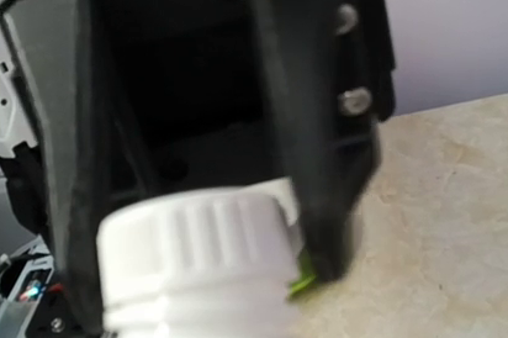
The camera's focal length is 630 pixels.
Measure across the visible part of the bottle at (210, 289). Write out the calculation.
True span ≈ 2.6 cm
Endpoints: (104, 289), (289, 289)
Apparent span = 289 − 104 = 185 px
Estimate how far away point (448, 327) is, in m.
0.40
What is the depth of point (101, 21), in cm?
14.8
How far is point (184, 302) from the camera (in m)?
0.08
